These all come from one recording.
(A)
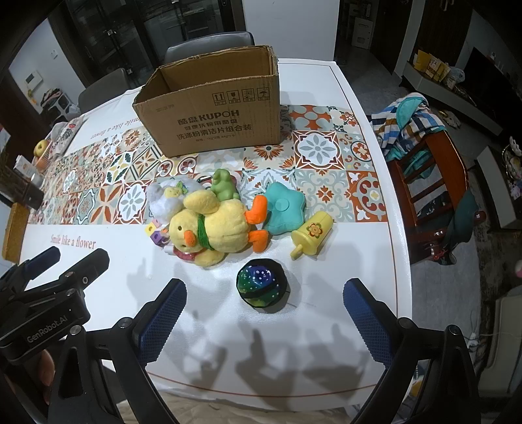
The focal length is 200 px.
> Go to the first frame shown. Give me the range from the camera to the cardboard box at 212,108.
About 25.5 cm.
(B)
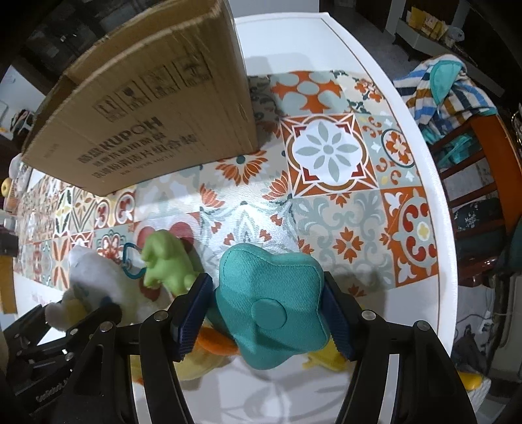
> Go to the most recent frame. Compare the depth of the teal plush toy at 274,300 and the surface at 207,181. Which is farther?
The surface at 207,181.
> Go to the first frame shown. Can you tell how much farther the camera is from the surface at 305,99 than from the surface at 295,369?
About 18.5 cm.
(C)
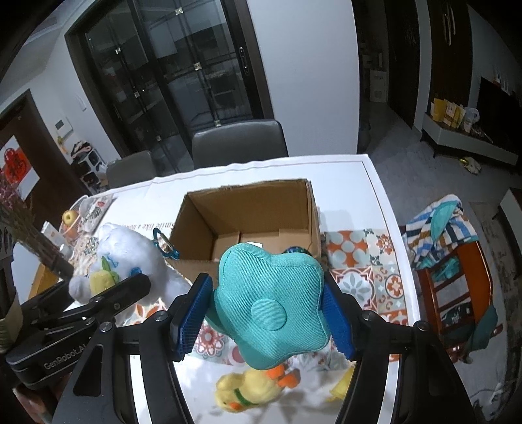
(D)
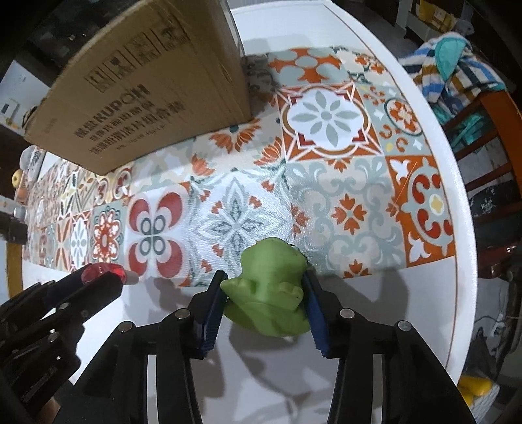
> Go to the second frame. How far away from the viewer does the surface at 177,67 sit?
About 7.8 cm.
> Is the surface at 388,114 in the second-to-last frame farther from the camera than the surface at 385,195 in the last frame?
Yes.
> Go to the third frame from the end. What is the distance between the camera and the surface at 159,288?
About 17.2 cm.
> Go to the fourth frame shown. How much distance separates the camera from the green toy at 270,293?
About 8.9 cm.
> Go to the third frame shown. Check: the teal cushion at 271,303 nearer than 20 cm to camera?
Yes.
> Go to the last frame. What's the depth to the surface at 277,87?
About 18.2 cm.
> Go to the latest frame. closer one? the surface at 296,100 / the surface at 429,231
The surface at 429,231.
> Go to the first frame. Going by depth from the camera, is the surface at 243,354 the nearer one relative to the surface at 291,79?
Yes.
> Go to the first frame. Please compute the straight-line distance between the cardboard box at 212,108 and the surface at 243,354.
About 35.2 cm.
